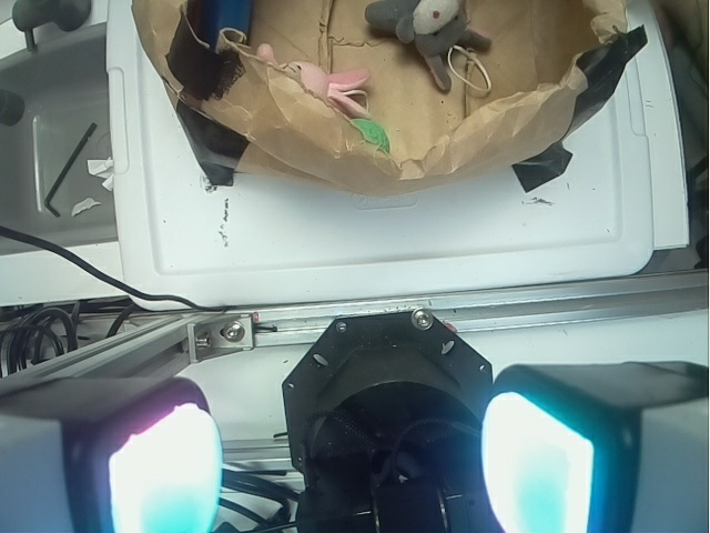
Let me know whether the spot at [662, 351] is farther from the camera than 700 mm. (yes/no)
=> No
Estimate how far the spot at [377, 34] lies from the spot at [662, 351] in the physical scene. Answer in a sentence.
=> The real-world distance between the spot at [662, 351] and the spot at [377, 34] is approximately 372 mm.
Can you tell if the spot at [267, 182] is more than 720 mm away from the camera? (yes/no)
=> No
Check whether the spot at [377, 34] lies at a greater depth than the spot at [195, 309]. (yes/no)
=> No
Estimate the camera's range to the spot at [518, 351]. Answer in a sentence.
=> From the viewpoint of this photo, the spot at [518, 351] is 313 mm away.
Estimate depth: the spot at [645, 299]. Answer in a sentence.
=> The camera depth at the spot at [645, 299] is 306 mm.
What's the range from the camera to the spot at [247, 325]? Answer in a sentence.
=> Seen from the camera, the spot at [247, 325] lies at a depth of 315 mm.
